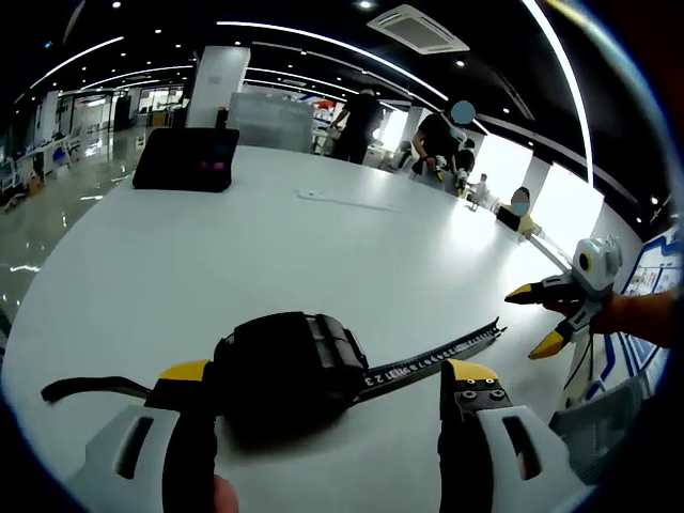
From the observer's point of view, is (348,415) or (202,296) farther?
(202,296)

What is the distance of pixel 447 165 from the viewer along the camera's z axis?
1515 mm

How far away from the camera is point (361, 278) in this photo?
0.996 ft

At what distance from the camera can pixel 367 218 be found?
49.4cm

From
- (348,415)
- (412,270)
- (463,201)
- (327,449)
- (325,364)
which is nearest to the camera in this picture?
(325,364)

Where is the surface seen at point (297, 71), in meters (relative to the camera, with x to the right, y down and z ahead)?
(-1.074, -5.239, 4.588)

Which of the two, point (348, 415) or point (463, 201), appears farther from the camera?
point (463, 201)

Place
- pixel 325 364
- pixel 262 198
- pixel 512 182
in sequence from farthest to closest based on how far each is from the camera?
1. pixel 512 182
2. pixel 262 198
3. pixel 325 364

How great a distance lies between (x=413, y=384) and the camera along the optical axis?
183 millimetres

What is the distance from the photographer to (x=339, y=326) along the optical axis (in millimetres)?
119

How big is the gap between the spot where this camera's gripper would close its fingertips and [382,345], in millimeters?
114

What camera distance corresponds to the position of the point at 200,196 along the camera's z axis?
0.373m

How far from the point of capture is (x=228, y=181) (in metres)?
0.415

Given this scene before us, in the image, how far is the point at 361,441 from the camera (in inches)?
5.08

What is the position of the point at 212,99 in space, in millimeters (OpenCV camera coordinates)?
(-2847, -3662, 3627)

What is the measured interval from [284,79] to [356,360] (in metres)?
7.170

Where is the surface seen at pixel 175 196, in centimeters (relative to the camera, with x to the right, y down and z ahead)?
(-31.4, -12.4, 34.8)

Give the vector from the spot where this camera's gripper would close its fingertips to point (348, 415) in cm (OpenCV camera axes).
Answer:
(0.6, 6.4, 3.1)

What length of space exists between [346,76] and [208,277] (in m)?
6.757

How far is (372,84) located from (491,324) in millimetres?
6754

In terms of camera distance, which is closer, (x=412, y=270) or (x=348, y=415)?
(x=348, y=415)

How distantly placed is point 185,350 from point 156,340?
0.102ft

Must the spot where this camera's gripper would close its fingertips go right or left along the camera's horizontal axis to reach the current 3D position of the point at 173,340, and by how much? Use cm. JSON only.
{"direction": "left", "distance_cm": 14.5}

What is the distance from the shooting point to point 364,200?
0.605 metres

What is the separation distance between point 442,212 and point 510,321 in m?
0.608

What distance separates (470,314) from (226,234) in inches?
15.33

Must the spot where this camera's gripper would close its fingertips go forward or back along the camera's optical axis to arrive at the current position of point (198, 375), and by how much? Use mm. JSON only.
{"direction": "back", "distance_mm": 40}
